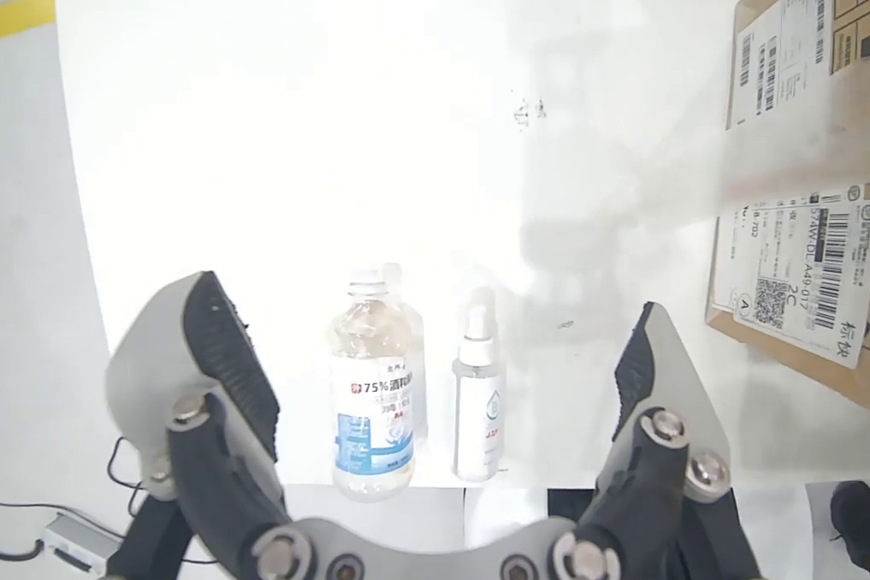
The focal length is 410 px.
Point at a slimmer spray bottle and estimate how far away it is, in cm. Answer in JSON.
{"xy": [478, 396], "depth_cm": 31.1}
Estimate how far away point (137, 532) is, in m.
0.08
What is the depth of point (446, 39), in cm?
30.4
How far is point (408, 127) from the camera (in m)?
0.32
